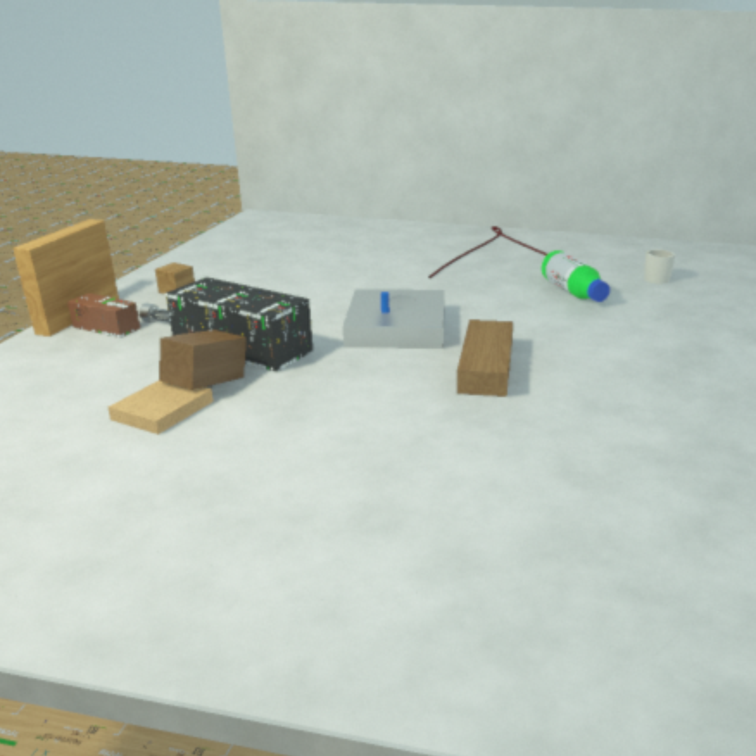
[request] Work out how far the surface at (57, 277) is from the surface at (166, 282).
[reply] 6.3 inches
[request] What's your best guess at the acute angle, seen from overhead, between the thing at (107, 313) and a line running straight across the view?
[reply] 29°
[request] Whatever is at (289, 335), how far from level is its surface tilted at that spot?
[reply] 90°
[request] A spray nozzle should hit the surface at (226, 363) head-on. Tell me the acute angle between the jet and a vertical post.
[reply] 90°
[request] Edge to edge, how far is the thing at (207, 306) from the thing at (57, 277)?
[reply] 6.4 inches
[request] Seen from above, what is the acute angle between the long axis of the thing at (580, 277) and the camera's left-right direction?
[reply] 71°
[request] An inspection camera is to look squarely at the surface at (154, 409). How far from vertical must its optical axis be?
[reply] 1°
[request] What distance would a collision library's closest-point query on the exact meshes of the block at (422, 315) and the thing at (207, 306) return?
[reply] 1.5 inches
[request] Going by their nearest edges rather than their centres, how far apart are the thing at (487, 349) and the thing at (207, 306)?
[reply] 7.4 inches
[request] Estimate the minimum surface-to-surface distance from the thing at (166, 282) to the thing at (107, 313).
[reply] 4.5 inches
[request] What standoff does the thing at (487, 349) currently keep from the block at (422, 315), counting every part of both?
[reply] 1.2 inches
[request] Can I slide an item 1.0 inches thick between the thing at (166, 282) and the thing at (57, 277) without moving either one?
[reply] Yes
